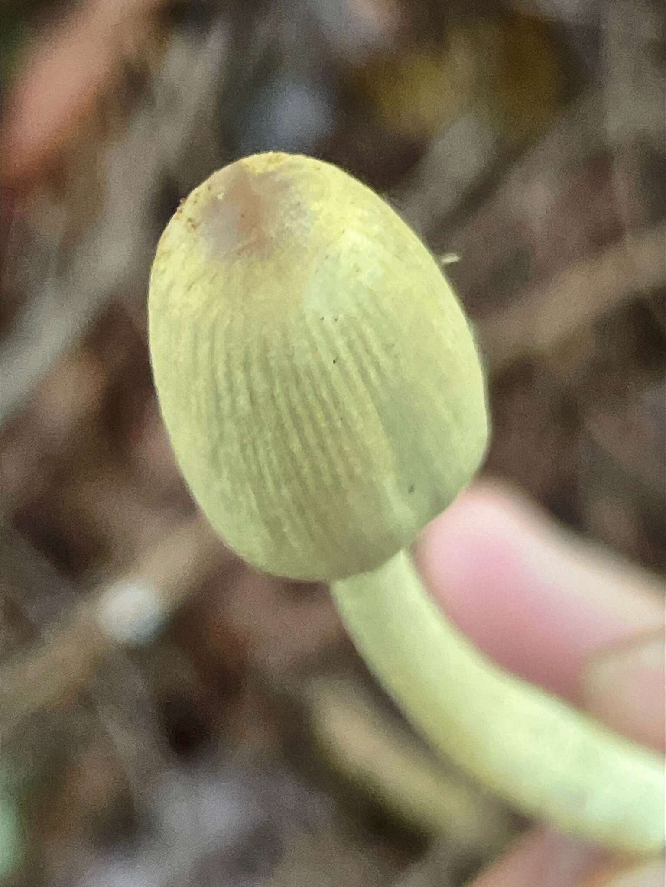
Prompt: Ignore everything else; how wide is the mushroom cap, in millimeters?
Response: Approximately 21 mm.

